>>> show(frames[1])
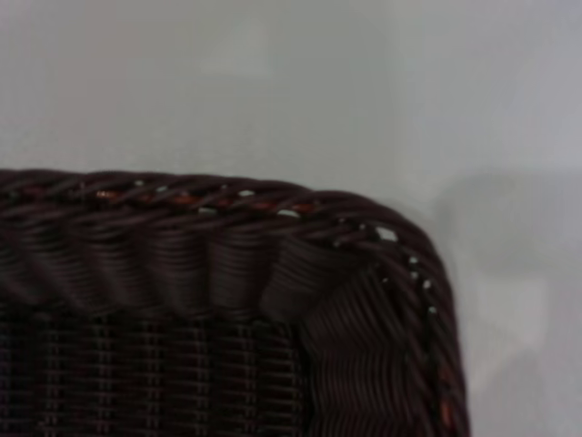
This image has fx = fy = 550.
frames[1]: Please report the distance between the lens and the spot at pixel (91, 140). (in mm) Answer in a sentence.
The spot at pixel (91, 140) is at a depth of 290 millimeters.
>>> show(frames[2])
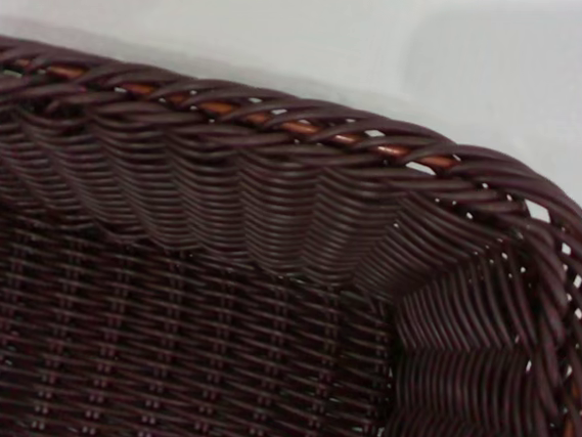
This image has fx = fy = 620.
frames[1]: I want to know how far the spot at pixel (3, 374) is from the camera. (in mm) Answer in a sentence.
The z-distance from the camera to the spot at pixel (3, 374) is 274 millimeters.
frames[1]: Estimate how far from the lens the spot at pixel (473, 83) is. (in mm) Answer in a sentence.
The camera is separated from the spot at pixel (473, 83) by 303 millimeters.
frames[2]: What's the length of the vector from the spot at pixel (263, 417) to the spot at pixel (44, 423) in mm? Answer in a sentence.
The distance of the spot at pixel (263, 417) from the spot at pixel (44, 423) is about 86 millimeters.
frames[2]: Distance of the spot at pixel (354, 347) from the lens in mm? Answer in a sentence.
Looking through the camera, the spot at pixel (354, 347) is about 254 millimeters away.
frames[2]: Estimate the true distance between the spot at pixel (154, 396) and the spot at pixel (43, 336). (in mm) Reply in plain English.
Straight-line distance, the spot at pixel (154, 396) to the spot at pixel (43, 336): 51 millimeters.
